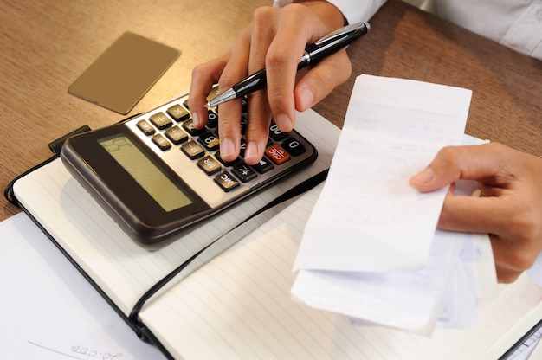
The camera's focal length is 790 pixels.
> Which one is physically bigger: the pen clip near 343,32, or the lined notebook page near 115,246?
The lined notebook page.
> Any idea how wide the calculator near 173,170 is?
9.1 cm.
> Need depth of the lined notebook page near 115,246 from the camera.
52.4 cm.
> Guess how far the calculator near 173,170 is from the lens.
55.1 cm.
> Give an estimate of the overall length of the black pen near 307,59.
13.6 cm.
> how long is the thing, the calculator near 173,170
16.8 cm.
